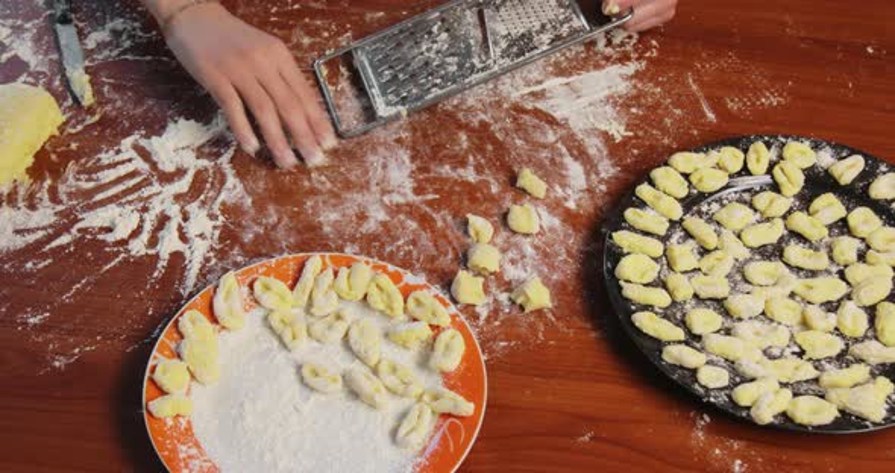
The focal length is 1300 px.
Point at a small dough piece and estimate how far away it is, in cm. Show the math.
Location: (229, 303)
Edge pixels: (226, 273), (232, 329)
Size in pixels = sqrt((232 - 226)**2 + (329 - 273)**2) = 56 px
Real size ~ 3.7 cm
Depth = focal length * real size / size in pixels = 1300 * 3.7 / 56 = 85.9 cm
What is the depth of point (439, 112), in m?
1.001
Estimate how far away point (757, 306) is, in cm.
85.9
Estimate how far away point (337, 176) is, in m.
0.964
